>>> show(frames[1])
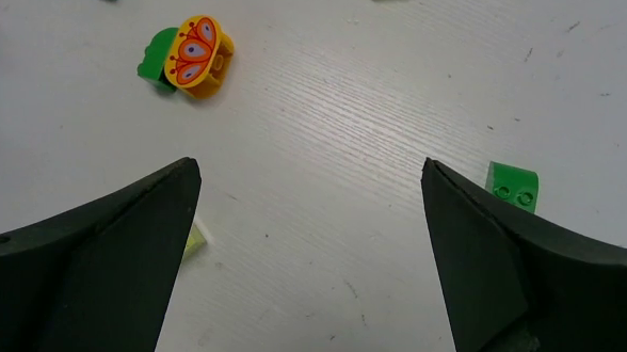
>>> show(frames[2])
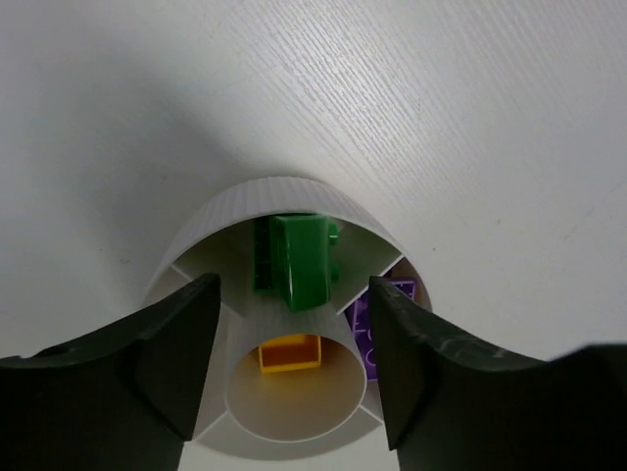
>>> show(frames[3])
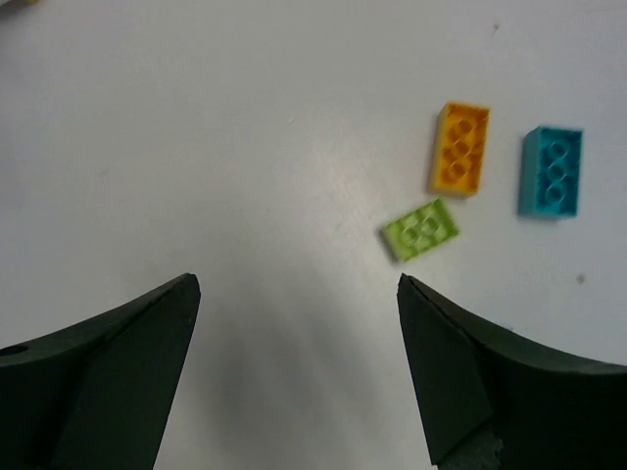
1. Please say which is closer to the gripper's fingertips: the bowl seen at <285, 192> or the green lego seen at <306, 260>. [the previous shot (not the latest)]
The green lego
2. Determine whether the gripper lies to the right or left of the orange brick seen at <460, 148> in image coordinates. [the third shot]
Left
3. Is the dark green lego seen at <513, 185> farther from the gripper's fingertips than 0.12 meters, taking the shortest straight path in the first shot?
Yes
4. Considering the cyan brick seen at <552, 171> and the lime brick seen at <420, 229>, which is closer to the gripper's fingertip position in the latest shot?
The lime brick
